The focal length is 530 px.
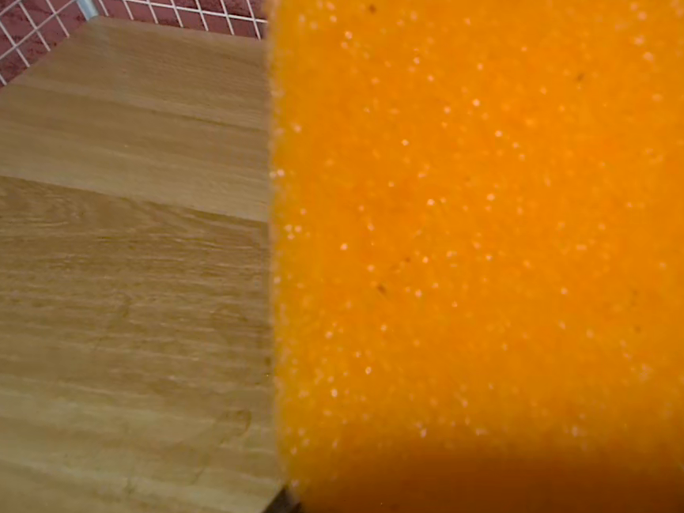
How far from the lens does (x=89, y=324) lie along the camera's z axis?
0.177 m

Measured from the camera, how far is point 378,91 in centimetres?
7.1

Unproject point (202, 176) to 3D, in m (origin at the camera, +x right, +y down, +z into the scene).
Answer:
(-0.046, -0.028, 0.207)

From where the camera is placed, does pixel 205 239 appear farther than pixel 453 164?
Yes

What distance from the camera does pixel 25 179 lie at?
0.720 ft

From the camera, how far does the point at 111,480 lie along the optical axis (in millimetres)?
150

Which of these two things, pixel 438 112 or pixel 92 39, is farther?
pixel 92 39

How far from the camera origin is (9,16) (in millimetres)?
512

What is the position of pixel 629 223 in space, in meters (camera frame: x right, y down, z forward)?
(0.039, -0.004, 0.066)

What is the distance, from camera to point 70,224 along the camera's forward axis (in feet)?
0.664

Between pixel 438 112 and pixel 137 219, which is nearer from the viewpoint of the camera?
pixel 438 112

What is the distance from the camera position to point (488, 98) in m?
0.068

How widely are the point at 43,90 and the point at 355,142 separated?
219 millimetres

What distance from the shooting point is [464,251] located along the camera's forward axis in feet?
0.240

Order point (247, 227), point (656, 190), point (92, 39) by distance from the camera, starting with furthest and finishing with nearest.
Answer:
point (92, 39), point (247, 227), point (656, 190)

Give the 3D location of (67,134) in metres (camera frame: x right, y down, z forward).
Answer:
(-0.098, -0.045, 0.231)

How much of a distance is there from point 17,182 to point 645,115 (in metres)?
0.215

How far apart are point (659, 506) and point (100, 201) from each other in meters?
0.189

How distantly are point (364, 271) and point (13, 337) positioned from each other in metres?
0.136

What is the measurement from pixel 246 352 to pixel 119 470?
3.5cm

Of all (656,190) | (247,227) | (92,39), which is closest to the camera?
(656,190)

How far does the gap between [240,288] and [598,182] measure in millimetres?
126

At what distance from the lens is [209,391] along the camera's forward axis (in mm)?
157
